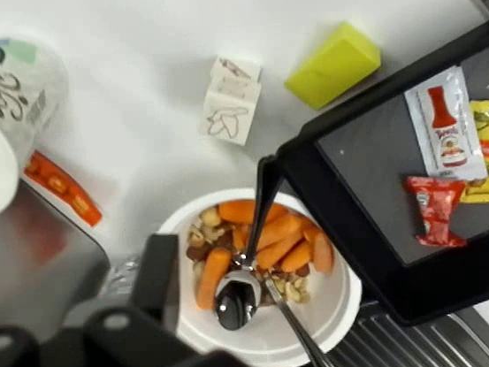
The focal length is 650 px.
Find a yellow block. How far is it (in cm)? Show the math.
Position in the image: (334, 64)
Opposite edges: (303, 101), (368, 36)
Apparent span = √((368 − 303)² + (101 − 36)²) = 92 px
Real span ≈ 6.0 cm
Depth = focal length × real span / apparent span = 650 × 6.0 / 92 = 42.4 cm
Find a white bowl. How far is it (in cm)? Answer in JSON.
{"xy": [255, 338], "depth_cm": 50.8}
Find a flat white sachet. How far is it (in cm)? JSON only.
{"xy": [446, 124], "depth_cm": 41.2}
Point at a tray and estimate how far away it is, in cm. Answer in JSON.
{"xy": [480, 265], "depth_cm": 45.2}
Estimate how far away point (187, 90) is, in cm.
45.3
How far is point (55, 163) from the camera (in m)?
0.512
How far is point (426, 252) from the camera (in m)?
0.484
